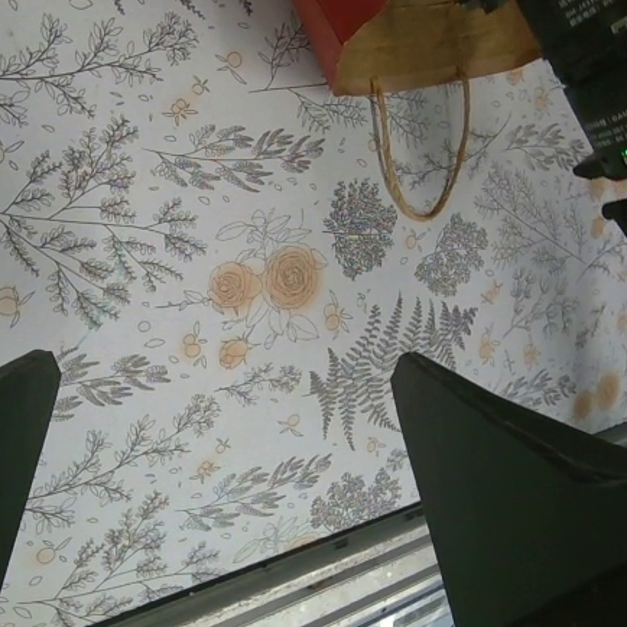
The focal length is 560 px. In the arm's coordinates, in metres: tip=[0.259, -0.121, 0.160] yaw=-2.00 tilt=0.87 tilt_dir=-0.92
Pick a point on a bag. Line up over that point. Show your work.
Bag: pixel (354, 5)
Where the gripper would land: (80, 294)
Error right in the picture ≈ 0.085 m
Error up in the picture ≈ 0.120 m
Picture right, in the arm's axes = (cos(yaw), sin(yaw)) = (cos(-2.00), sin(-2.00)) = (-0.416, -0.909)
Picture up, in the arm's axes = (-sin(yaw), cos(yaw)) = (0.909, -0.416)
Move = error right * picture right + error up * picture up = 0.085 * (-0.416, -0.909) + 0.120 * (0.909, -0.416) = (0.074, -0.127) m
New position = tip + move = (0.259, -0.121) + (0.074, -0.127) = (0.333, -0.248) m
Length of the move = sqrt(0.074^2 + (-0.127)^2) = 0.147 m
Lined up to begin with (within 0.02 m)? 0.147 >= 0.02, so no
